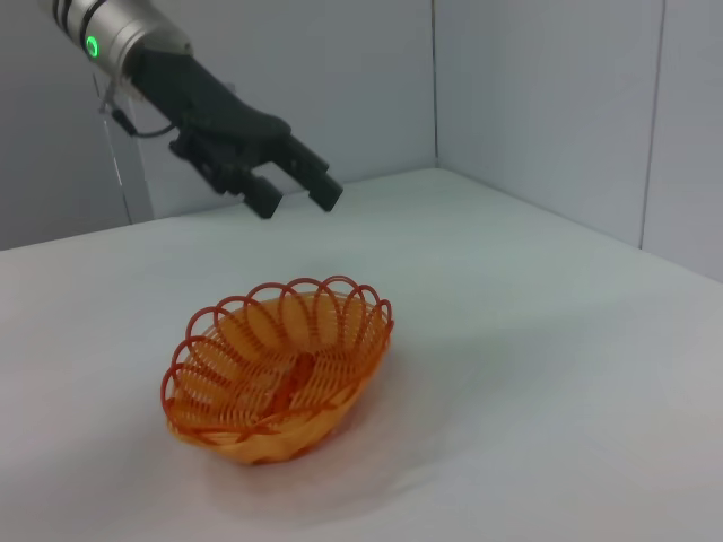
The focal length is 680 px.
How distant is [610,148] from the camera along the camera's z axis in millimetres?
643

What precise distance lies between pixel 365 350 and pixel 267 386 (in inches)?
2.81

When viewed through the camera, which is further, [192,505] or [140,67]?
[140,67]

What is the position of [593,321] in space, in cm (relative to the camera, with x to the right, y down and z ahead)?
(17.1, 3.7, 52.3)

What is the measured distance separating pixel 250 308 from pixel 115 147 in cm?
82.6

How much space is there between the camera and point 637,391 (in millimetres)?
433

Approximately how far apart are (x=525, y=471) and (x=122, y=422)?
0.255 metres

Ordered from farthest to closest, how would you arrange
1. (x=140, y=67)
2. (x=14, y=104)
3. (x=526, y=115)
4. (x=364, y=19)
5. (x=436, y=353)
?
(x=14, y=104)
(x=364, y=19)
(x=526, y=115)
(x=436, y=353)
(x=140, y=67)

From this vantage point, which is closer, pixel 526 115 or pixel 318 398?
pixel 318 398

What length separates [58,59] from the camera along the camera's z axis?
112.7 centimetres

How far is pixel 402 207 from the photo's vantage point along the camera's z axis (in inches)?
32.02

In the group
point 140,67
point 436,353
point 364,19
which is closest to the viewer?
point 140,67

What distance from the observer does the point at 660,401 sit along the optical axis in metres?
0.422

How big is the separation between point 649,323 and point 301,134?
51.2 centimetres

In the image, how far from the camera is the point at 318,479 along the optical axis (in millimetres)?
380

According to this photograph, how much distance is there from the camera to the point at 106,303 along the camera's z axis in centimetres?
62.3

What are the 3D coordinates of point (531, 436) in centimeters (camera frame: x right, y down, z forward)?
(9.5, 9.5, 40.0)

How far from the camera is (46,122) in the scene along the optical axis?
45.35 inches

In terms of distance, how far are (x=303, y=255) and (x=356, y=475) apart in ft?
1.135

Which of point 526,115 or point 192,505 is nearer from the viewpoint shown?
point 192,505

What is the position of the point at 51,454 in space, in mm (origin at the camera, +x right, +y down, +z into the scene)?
(-193, 111, 421)

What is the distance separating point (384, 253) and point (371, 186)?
0.799ft

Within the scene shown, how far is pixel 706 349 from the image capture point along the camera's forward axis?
0.473 metres
